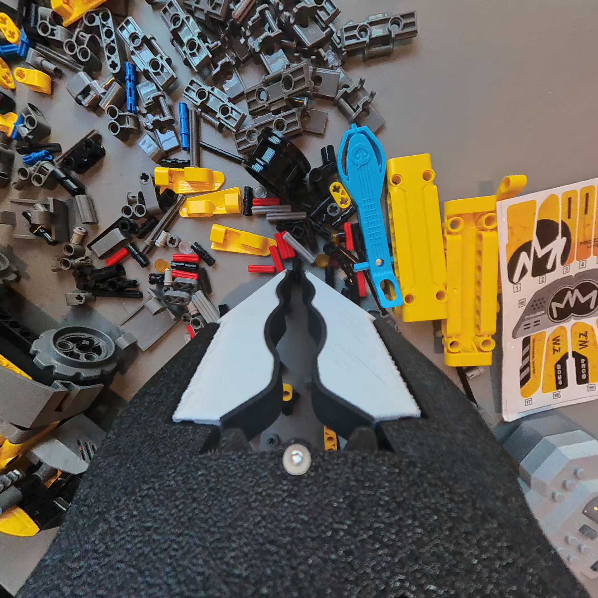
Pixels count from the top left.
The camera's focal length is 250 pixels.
Guess how far the spot at <341, 315> is from the lens.
The spot at <341, 315> lies at roughly 3.9 in from the camera.
Guess how far the grey battery box near <556, 479> is from the lens.
The grey battery box near <556, 479> lies at roughly 5.0 in from the camera.
Guess how far the sticker sheet near <550, 291> is from the lens.
The sticker sheet near <550, 291> lies at roughly 5.4 in from the camera.
Guess how far the grey axle near <299, 247> is from the lens.
The grey axle near <299, 247> lies at roughly 5.7 in from the camera.
Guess how far the spot at <203, 79> is from the lens.
The spot at <203, 79> lies at roughly 5.6 in from the camera.
